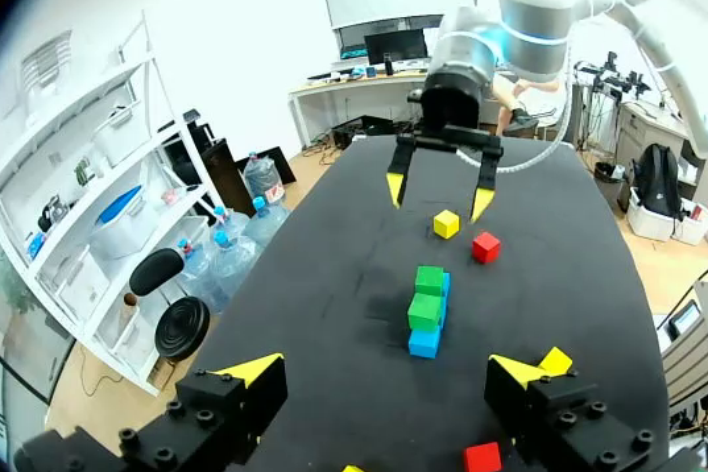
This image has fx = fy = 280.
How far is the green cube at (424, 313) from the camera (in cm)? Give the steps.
Actual size ≈ 4.1 cm
Endpoints: (421, 330), (428, 294)
Size in the image = √((428 − 421)² + (330 − 294)²) = 37 px
Depth = focal length × actual size / size in the image = 280 × 4.1 / 37 = 31.0 cm
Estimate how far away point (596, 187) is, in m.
0.49
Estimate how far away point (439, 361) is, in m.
0.30
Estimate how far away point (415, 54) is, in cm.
233.6
